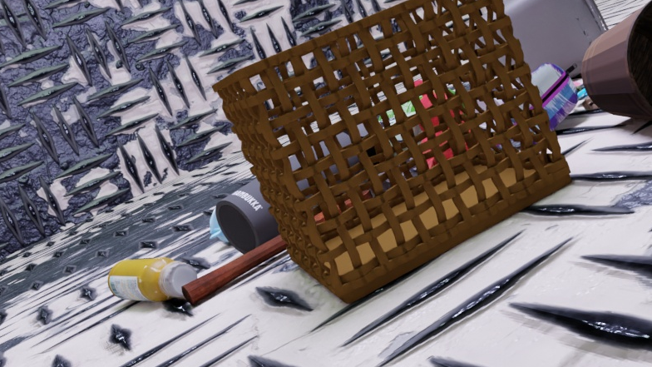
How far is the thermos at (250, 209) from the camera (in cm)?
104.0
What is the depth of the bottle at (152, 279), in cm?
94.5
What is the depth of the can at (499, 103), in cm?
116.4
